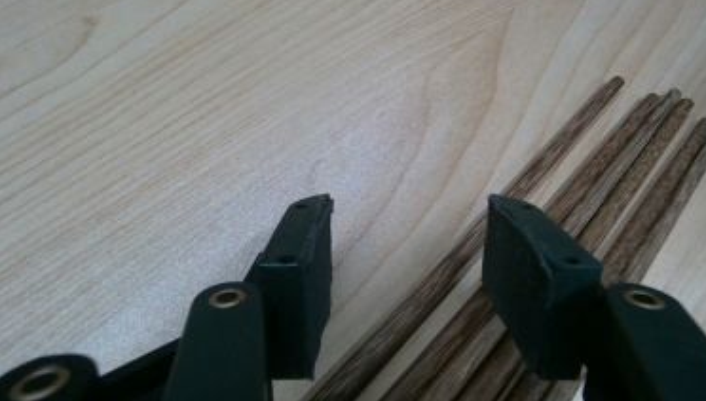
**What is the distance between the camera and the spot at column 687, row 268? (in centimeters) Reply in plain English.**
Seen from the camera, the spot at column 687, row 268 lies at a depth of 12.0 centimeters.

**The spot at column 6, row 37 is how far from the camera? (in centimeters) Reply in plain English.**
From the lens, the spot at column 6, row 37 is about 14.0 centimeters away.

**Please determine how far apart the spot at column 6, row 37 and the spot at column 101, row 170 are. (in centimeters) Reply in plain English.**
The spot at column 6, row 37 and the spot at column 101, row 170 are 6.4 centimeters apart.

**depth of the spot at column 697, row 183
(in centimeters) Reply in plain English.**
The spot at column 697, row 183 lies at roughly 13.3 centimeters from the camera.

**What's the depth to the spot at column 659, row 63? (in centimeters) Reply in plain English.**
In this image, the depth of the spot at column 659, row 63 is roughly 15.9 centimeters.

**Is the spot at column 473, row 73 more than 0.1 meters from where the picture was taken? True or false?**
True

